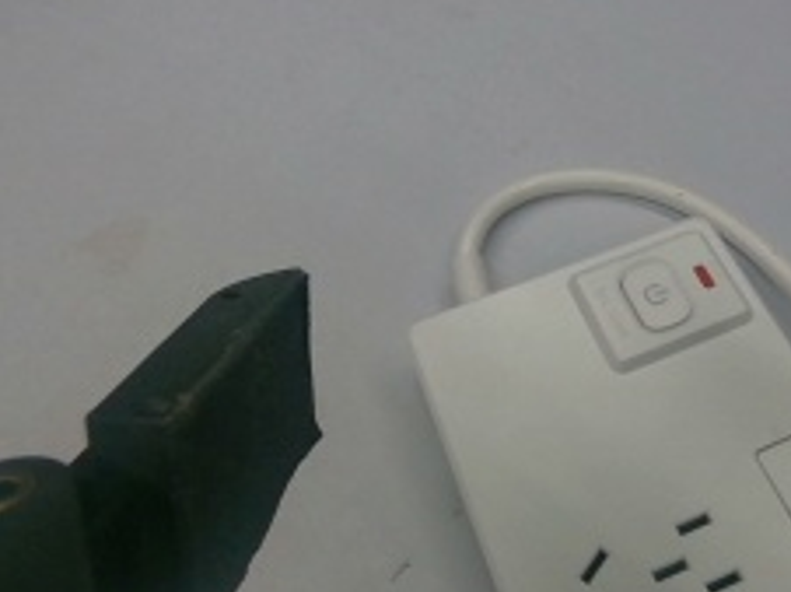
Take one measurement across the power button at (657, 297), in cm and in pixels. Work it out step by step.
Real span ≈ 1.8 cm
Opposite edges: (640, 263), (671, 326)
Span in pixels = √((671 - 640)² + (326 - 263)²) = 70 px
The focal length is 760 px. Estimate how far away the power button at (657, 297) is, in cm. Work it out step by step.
Distance = focal length × real span / span in pixels = 760 × 1.8 / 70 = 19.5 cm
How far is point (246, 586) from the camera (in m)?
0.182
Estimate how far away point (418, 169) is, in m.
0.246
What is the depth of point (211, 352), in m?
0.076
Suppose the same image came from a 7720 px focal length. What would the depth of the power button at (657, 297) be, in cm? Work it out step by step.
Distance = focal length × real span / span in pixels = 7720 × 1.8 / 70 = 198.5 cm
